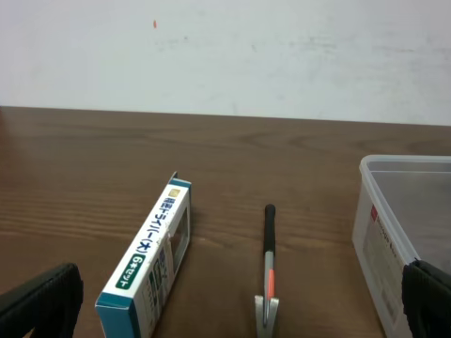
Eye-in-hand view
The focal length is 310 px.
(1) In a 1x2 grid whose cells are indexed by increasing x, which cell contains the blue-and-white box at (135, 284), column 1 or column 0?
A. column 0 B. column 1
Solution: A
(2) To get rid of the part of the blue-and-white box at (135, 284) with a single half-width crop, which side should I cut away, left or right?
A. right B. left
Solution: B
